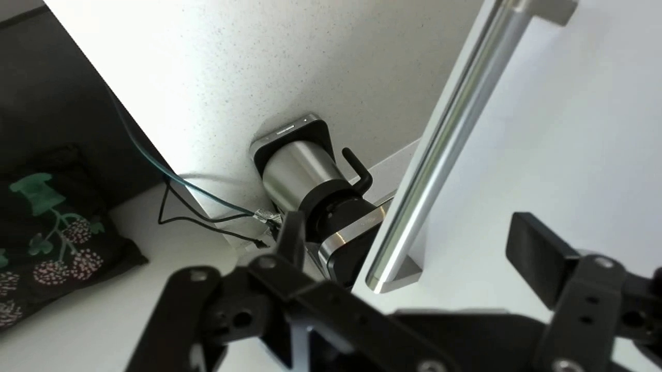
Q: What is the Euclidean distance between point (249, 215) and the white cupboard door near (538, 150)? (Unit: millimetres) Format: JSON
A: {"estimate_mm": 755}
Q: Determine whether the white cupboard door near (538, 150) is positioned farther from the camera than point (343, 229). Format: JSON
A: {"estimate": false}
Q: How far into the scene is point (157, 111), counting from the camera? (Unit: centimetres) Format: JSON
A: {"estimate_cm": 64.0}
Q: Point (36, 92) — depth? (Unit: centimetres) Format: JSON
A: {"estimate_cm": 86.2}
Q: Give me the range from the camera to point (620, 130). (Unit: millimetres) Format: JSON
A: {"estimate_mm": 153}
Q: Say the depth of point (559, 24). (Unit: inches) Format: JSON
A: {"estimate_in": 6.3}
